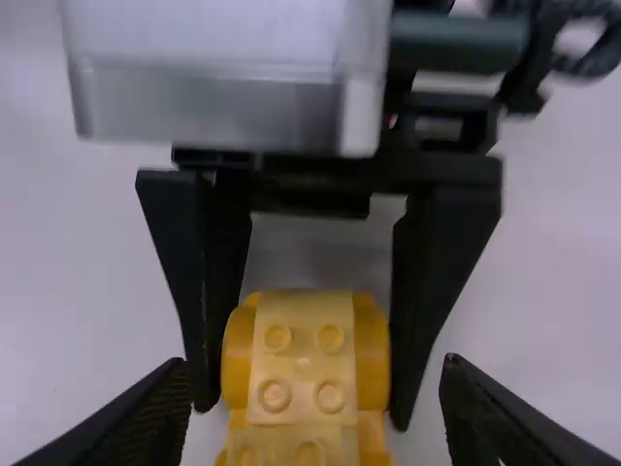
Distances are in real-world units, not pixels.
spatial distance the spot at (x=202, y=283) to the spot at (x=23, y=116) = 0.198 m
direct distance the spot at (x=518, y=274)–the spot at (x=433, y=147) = 0.096 m
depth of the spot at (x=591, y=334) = 0.154 m
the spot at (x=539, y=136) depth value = 0.206 m
